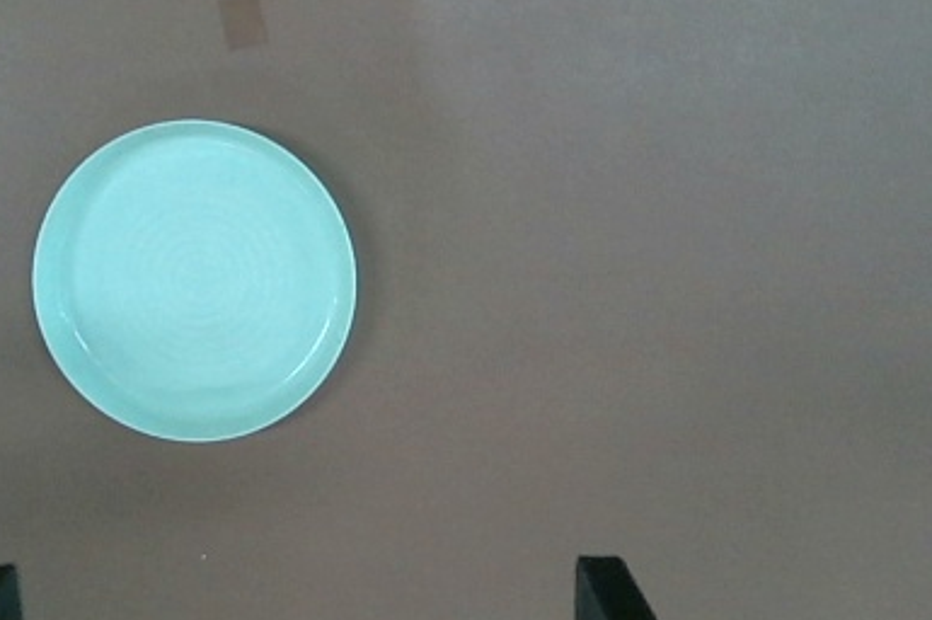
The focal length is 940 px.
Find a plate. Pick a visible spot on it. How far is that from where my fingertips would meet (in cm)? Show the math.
Where the fingertips would meet: pixel (304, 578), depth ≈ 16.4 cm
Plate: pixel (192, 255), depth ≈ 54.9 cm
Ahead = object depth − fingertip depth = 54.9 − 16.4 = 38.5 cm
Right of the fingertips ≈ -8.9 cm
Down from the fingertips ≈ -4.4 cm
Straight-line distance = √(ahead² + right² + down²) = √(38.5² + (-8.9)² + (-4.4)²) = 39.8 cm
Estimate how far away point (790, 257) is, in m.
0.55
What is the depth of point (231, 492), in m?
0.56
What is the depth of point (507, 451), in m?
0.56
